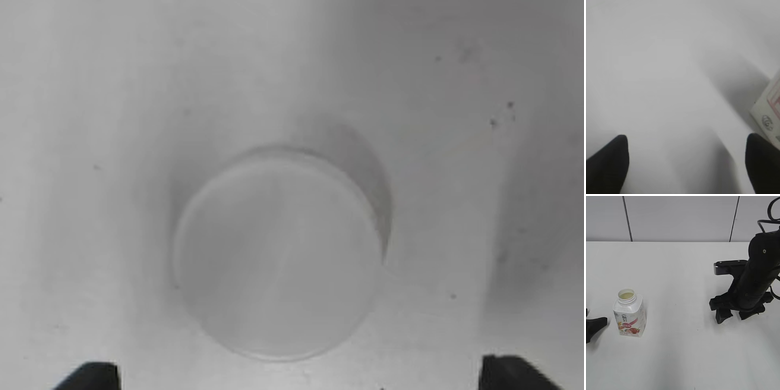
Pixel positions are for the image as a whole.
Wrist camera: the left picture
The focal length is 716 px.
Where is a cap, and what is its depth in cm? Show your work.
Location: (280, 253)
Opposite edges: (207, 184), (353, 330)
Size in the image = sqrt((353 - 207)**2 + (330 - 184)**2) = 206 px
Actual size ~ 4.0 cm
Depth = focal length * actual size / size in the image = 716 * 4.0 / 206 = 13.9 cm
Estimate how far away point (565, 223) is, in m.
0.13
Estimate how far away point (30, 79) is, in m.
0.14
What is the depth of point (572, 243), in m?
0.13
